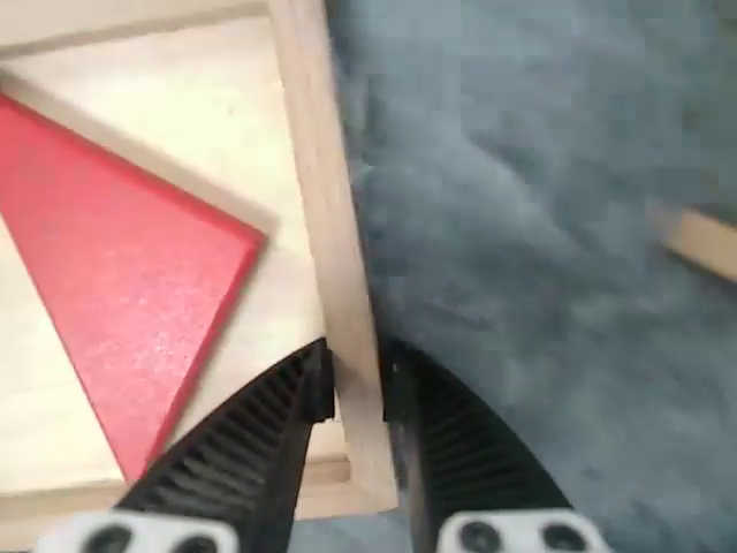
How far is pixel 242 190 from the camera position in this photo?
12.1 centimetres

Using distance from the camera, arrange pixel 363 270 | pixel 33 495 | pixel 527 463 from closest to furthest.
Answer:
pixel 527 463 → pixel 363 270 → pixel 33 495

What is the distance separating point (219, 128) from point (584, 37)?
8.0cm

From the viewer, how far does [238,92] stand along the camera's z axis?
0.116 meters

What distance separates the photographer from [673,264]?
11.2 centimetres

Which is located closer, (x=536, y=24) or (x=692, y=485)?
(x=536, y=24)

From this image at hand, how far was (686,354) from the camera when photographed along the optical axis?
4.62 inches

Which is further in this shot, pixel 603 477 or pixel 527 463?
pixel 603 477

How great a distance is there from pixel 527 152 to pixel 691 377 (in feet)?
0.210

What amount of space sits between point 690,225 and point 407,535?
0.325ft

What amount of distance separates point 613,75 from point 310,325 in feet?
0.277

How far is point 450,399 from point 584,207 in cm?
4.9

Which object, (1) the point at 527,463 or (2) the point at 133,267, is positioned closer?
(1) the point at 527,463

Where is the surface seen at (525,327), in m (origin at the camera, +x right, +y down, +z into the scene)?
(0.033, 0.012, 0.118)

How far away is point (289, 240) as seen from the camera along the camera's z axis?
121mm

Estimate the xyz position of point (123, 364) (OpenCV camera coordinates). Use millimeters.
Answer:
(-62, 21, 126)

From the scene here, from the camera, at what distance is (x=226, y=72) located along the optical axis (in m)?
0.115

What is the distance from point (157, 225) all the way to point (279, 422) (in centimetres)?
5.5

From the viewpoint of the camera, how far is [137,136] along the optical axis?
0.395 feet

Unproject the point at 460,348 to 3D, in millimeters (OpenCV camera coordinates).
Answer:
(19, 17, 121)

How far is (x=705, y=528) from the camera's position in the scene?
12.9cm

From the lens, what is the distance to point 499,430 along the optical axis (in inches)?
3.84

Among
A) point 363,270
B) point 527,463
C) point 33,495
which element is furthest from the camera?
point 33,495
